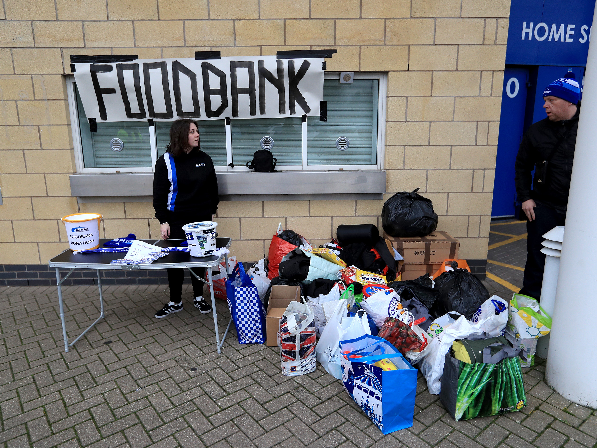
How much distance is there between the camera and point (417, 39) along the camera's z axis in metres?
4.23

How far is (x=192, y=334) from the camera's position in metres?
3.59

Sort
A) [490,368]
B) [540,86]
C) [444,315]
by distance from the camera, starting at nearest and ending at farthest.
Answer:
[490,368], [444,315], [540,86]

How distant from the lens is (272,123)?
462 centimetres

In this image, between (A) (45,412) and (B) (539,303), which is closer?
(A) (45,412)

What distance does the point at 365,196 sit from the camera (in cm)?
457

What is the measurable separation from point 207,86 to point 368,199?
7.12 feet

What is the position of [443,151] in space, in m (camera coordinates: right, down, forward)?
(1.61, -0.81, 4.48)

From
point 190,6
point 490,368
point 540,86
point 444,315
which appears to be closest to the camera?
point 490,368

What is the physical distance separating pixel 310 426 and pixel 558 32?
23.9 ft

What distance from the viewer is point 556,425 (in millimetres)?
2462

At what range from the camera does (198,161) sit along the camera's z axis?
3766 millimetres

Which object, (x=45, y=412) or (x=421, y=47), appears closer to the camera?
(x=45, y=412)

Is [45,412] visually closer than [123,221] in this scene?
Yes

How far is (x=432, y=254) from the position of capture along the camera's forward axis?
4.12 m

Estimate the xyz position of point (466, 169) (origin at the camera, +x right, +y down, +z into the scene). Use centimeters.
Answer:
(189, -62, 454)

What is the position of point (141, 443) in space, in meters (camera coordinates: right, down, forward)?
(-0.93, 1.30, 2.34)

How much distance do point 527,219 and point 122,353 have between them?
379 cm

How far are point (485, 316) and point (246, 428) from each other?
1.90 metres

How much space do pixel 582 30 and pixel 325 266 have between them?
6.32 metres

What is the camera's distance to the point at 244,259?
4754 mm

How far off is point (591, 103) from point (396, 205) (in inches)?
80.3

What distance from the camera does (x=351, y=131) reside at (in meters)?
4.65
